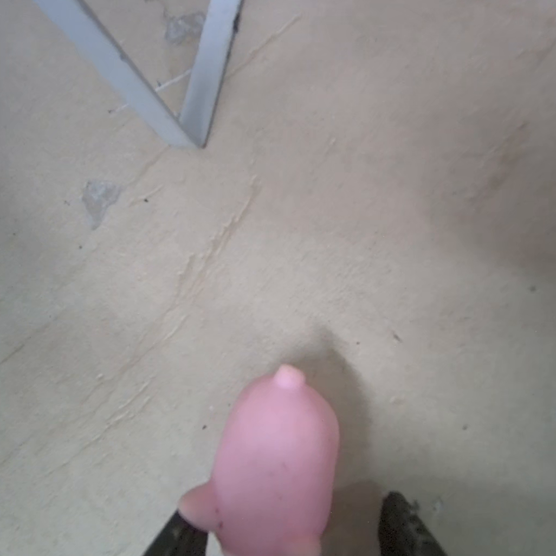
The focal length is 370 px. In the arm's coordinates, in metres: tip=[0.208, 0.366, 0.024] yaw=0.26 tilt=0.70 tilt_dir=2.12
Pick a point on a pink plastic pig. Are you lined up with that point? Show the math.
Pink plastic pig: at (262, 503)
Going straight down, the gripper lands at: (290, 519)
Offset right in the image ≈ -0.003 m
Offset up in the image ≈ 0.007 m
Image right, in the arm's axes = (cos(yaw), sin(yaw)) = (cos(0.26), sin(0.26)) = (0.966, 0.257)
Image up, in the arm's axes = (-sin(yaw), cos(yaw)) = (-0.257, 0.966)
Move = offset right · image right + offset up · image up = -0.003 · (0.966, 0.257) + 0.007 · (-0.257, 0.966) = (-0.005, 0.006) m
New position = tip + move = (0.208, 0.366) + (-0.005, 0.006) = (0.203, 0.372) m
Distance to move = √((-0.005)² + 0.006²) = 0.008 m
Lined up (within 0.02 m)? 0.008 < 0.02, so yes
